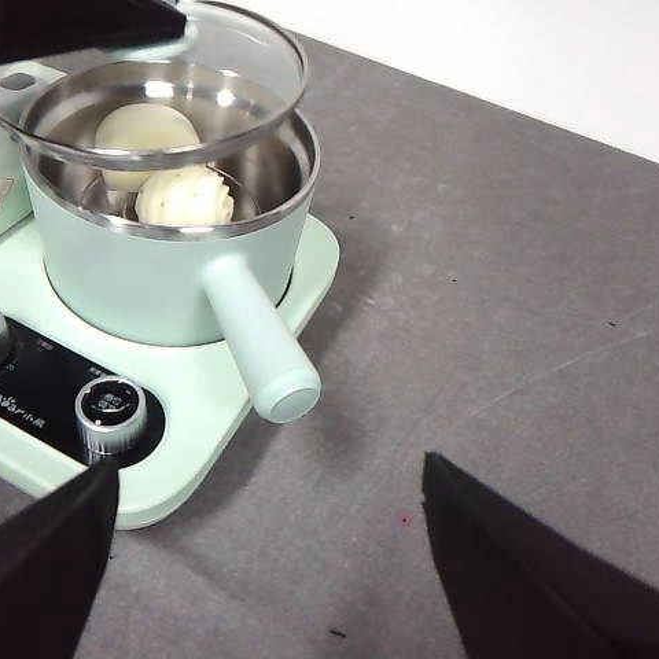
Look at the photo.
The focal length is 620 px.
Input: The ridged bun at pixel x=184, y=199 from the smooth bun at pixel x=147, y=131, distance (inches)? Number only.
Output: 2.2
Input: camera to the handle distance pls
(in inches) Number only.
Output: 10.7
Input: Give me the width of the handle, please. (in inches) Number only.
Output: 1.1
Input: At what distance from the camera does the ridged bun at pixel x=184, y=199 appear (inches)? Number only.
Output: 13.0
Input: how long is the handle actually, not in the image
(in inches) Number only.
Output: 3.4
